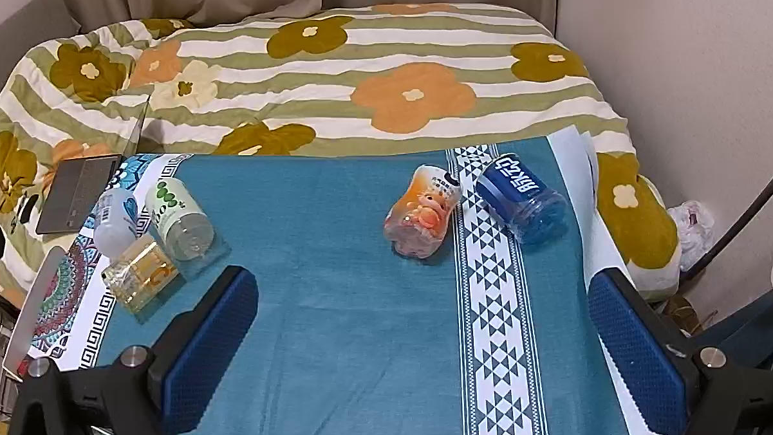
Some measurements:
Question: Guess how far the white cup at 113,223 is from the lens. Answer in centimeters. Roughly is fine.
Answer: Depth: 36 centimeters.

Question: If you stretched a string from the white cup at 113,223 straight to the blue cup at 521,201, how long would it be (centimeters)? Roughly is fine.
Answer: The distance is about 47 centimeters.

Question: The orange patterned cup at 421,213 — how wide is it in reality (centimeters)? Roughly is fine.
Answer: Close to 6 centimeters.

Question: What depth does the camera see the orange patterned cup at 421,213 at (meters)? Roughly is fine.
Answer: I'd estimate 0.38 meters.

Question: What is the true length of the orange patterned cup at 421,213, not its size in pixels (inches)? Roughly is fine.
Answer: I make the orange patterned cup at 421,213 about 4 inches.

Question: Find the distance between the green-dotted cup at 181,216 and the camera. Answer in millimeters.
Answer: Estimated at 365 millimeters.

